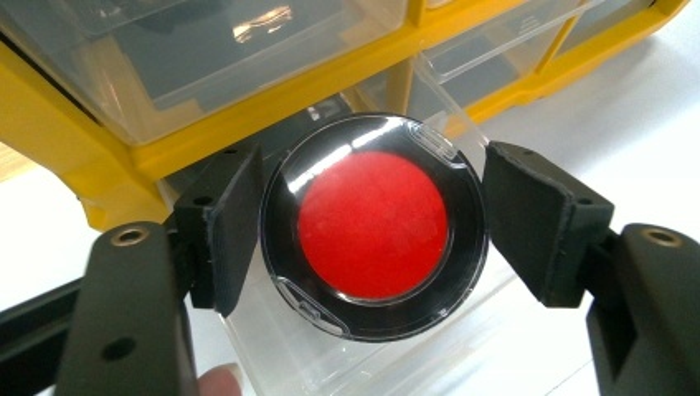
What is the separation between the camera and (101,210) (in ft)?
0.395

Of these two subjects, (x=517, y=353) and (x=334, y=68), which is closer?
(x=334, y=68)

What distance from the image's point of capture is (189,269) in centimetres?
7.5

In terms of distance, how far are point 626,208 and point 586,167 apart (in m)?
0.036

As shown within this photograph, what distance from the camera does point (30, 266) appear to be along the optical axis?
219 millimetres

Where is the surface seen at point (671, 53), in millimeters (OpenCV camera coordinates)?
(263, -119, 292)

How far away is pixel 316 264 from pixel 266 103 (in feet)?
0.235

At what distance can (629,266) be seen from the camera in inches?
2.52

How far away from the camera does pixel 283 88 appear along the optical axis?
0.134 m

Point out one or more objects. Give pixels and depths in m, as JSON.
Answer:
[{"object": "yellow drawer organizer", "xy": [99, 141], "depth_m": 0.104}]

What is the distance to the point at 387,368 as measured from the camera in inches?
7.91

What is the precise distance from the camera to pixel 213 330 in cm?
21.1

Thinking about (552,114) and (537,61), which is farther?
(552,114)

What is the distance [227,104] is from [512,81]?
0.203 metres

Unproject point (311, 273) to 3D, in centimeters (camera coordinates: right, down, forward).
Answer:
(-1.0, 1.8, 8.7)

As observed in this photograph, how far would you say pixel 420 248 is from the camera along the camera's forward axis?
0.089 m

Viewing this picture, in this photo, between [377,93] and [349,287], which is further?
[377,93]

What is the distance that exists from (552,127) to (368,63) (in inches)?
7.37
